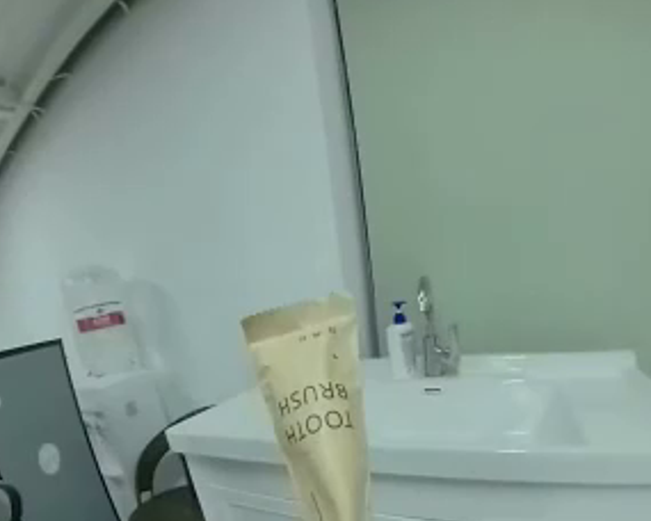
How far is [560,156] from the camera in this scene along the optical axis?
0.871m

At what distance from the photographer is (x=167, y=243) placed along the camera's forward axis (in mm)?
1346

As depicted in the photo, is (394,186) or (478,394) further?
(394,186)

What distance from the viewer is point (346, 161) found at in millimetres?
1118

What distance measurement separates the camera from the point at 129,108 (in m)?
1.491

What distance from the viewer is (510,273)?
3.008ft

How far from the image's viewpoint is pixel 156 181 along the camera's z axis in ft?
4.534

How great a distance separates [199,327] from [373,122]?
928mm

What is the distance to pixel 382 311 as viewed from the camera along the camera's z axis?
1.093m

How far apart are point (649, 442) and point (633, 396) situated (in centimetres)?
22.3

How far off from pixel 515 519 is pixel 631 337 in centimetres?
72.3

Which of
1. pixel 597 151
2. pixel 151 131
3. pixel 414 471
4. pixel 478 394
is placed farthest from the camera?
pixel 151 131

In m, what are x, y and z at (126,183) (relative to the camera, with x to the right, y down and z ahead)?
(-0.848, -0.369, 1.482)

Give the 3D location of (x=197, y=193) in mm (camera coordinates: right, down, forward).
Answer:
(-450, -252, 1267)

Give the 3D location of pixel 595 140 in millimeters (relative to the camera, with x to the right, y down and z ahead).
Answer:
(710, -385, 829)

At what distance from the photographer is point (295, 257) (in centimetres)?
106.8

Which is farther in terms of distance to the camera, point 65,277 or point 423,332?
point 65,277

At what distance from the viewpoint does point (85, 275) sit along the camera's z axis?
134.0 centimetres

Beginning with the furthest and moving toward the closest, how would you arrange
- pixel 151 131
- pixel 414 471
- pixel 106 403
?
pixel 151 131
pixel 106 403
pixel 414 471

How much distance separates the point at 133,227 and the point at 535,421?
5.284 ft

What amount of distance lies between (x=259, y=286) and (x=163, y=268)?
49.3 centimetres

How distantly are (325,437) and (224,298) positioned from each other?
115.4 cm

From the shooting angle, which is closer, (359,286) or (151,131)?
(359,286)
